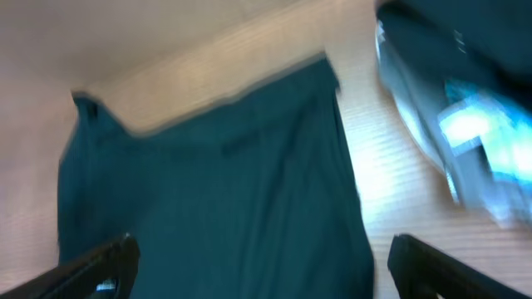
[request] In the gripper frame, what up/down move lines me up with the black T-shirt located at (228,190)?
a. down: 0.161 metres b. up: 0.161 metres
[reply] a
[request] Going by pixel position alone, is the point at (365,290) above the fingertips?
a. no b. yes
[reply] a
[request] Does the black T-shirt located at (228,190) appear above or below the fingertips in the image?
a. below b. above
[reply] b
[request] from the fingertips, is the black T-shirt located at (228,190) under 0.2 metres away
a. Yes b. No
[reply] b
